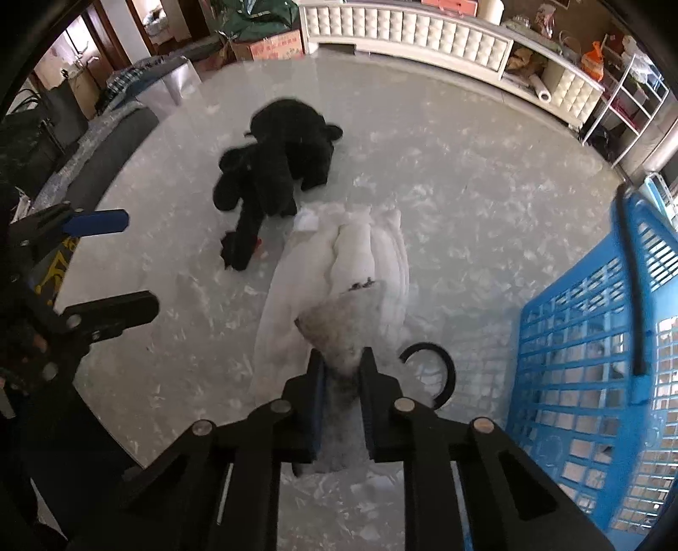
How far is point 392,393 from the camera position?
8.5cm

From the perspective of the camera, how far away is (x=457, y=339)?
0.511ft

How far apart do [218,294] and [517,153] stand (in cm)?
32.3

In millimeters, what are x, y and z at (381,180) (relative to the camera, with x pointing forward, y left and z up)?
(197, -33, 89)

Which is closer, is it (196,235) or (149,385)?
(149,385)

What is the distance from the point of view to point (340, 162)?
0.20 metres

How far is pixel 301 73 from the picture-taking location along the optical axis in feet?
0.88

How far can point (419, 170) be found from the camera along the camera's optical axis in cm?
19.9

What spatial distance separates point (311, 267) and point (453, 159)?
0.17m

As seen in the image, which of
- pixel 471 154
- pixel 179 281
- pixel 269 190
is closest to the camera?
pixel 269 190

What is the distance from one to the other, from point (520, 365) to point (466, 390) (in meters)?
0.05

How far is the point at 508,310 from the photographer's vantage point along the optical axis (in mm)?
159

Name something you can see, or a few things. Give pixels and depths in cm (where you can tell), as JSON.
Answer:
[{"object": "marble table", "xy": [466, 190], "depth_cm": 19.1}, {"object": "blue basket", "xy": [593, 360]}, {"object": "black plush toy", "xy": [276, 169], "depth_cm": 14.9}, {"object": "black ring", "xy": [443, 373]}, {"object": "folded white fleece", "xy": [360, 254], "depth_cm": 14.4}]

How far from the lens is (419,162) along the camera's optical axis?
202mm

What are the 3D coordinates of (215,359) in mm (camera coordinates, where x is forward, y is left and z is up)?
(160, 87, -48)

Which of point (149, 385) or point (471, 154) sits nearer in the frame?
point (149, 385)

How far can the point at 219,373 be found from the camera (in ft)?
0.52

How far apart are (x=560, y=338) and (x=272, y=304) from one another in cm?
17.6
